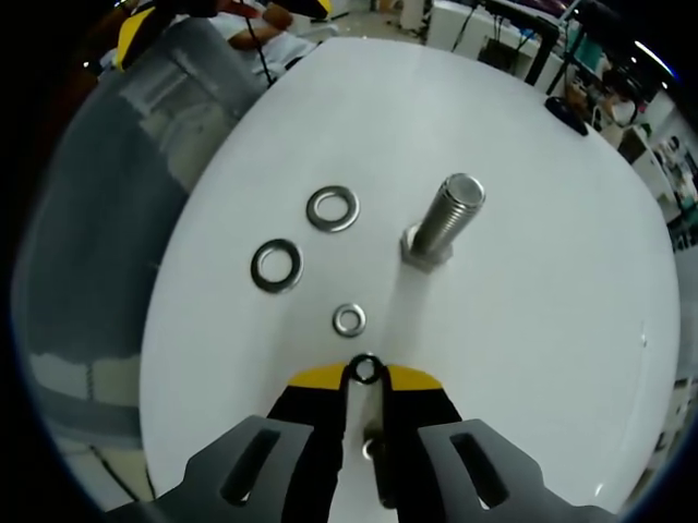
(1) Farther one, point (192, 324) or point (276, 185)?
[A] point (192, 324)
[B] point (276, 185)
Solution: B
(2) Farther one, point (271, 400) or point (214, 192)?
[A] point (214, 192)
[B] point (271, 400)
Solution: A
(3) Farther one, point (468, 93) or point (493, 415)?
[A] point (468, 93)
[B] point (493, 415)
Solution: A
(4) Camera-to-point (263, 279) range?
[A] 22 cm
[B] 8 cm
[C] 13 cm
[D] 5 cm
Solution: C
(5) How far is point (493, 415) from point (468, 93)?
[A] 21 cm
[B] 34 cm
Solution: B
